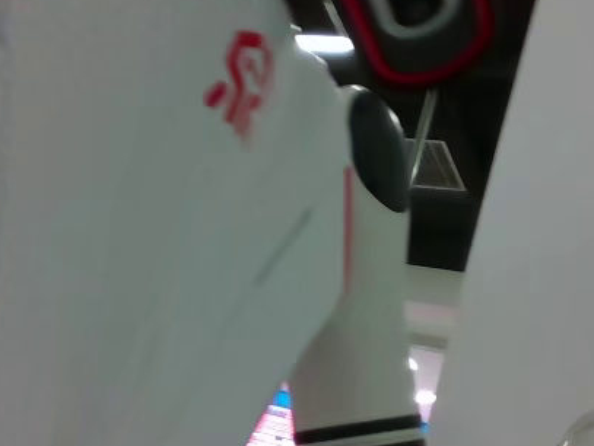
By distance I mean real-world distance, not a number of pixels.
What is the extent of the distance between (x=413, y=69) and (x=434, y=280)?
3.21 m

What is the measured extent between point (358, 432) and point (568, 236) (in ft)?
1.39

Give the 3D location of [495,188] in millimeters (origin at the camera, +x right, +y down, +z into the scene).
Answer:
(188, -32, 839)

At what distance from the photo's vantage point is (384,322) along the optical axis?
445 mm

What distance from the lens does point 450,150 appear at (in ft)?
11.36

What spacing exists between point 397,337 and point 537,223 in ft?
1.30

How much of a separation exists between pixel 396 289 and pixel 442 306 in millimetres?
2906

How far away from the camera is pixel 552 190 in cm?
81.4

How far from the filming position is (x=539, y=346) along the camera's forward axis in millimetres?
764

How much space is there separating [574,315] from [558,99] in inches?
8.42

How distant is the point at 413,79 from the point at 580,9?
65.0cm

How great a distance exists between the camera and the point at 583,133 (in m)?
0.82

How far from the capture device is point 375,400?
1.444 ft

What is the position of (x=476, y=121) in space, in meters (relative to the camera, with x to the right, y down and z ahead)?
(0.692, -0.390, 3.432)

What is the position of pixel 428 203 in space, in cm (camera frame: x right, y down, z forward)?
(57.6, -8.6, 387.6)

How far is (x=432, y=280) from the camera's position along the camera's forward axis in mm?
3446

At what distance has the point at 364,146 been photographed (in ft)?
1.37

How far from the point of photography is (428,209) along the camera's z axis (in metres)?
3.87
